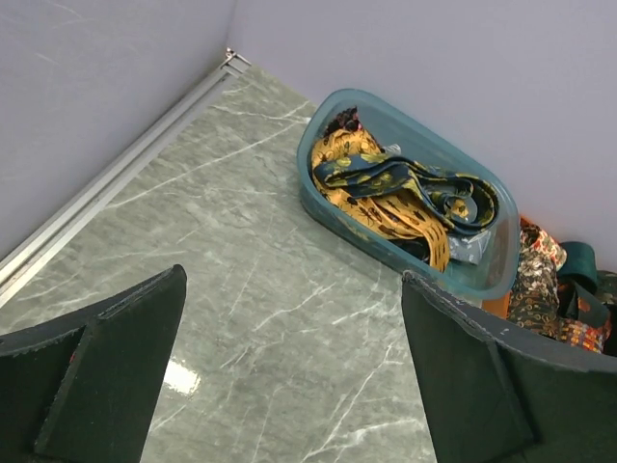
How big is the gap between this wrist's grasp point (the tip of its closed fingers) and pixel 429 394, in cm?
6.4

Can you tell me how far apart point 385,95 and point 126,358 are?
591 mm

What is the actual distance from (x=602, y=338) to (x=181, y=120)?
0.68m

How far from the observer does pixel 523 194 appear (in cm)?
63.3

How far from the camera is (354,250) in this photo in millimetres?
548

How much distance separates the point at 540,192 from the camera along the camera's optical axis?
0.62 m

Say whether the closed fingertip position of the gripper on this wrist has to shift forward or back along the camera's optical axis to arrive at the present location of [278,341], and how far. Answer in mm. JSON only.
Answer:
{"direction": "forward", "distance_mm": 296}

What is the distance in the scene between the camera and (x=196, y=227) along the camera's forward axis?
0.47 m

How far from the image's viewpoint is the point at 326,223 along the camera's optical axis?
1.741 ft

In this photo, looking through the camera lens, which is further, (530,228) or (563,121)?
(530,228)

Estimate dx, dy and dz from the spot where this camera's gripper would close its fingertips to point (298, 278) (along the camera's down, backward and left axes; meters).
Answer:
(0.040, -0.344, 0.006)

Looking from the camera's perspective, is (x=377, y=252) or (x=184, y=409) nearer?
(x=184, y=409)

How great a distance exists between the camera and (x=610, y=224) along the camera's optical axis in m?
0.61

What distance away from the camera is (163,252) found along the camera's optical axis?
44.1 centimetres

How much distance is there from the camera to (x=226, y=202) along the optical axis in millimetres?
503

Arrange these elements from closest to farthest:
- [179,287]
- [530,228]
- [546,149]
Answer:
[179,287] → [546,149] → [530,228]

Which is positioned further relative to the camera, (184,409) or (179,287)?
(184,409)

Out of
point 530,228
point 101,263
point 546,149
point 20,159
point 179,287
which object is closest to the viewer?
point 179,287

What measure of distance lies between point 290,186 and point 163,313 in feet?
1.45

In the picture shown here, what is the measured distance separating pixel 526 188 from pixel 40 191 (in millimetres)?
687

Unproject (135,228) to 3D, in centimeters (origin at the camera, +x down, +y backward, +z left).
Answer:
(-0.7, -44.1, 20.2)

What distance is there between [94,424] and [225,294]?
0.36 meters

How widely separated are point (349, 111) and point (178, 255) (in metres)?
0.34

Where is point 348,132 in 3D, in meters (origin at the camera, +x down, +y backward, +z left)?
(-0.154, -0.576, -0.063)

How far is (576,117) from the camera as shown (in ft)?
1.68

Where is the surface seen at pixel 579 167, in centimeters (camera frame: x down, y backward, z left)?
(-10.0, -56.1, -41.0)

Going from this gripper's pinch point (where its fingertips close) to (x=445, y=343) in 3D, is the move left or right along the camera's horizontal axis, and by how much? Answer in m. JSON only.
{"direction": "right", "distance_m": 0.044}
